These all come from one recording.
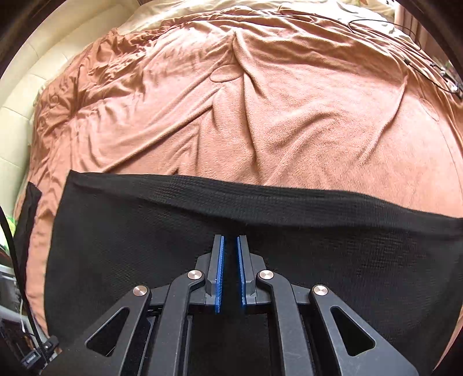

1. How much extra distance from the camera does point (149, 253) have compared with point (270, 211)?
0.024 meters
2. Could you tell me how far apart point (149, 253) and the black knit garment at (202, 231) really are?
0.061 meters
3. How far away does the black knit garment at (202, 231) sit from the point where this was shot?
0.145 meters
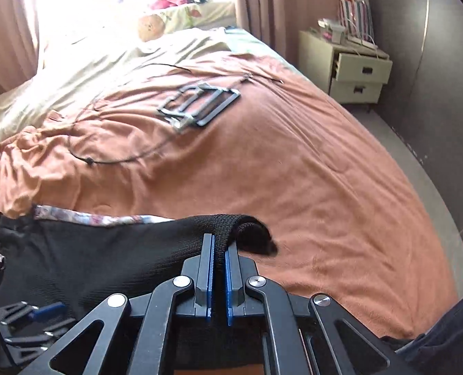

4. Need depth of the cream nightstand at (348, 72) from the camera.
0.819 meters
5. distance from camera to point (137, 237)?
0.210 meters
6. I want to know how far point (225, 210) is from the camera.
0.274 meters
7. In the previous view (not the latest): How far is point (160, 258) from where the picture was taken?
0.152 meters
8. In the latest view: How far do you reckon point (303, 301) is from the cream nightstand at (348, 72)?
1.095 meters
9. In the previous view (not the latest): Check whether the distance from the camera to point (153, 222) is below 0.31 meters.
yes
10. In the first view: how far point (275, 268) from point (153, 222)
0.116 meters
